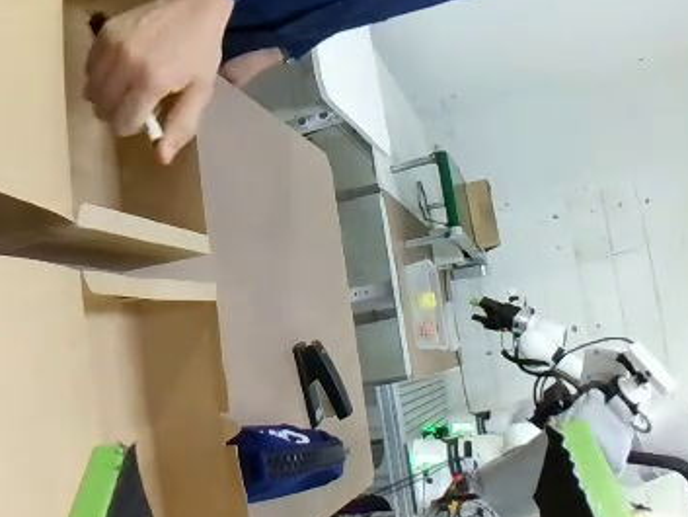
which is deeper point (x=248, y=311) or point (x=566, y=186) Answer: point (x=566, y=186)
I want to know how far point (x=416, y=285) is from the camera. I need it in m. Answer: 2.15 meters
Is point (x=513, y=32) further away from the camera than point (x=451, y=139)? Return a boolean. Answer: false
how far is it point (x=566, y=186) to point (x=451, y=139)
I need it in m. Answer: 0.64 meters
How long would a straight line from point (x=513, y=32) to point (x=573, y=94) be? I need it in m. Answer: 0.55 meters
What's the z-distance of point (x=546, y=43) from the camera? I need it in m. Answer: 3.13 meters
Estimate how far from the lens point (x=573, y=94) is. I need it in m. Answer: 3.38 meters
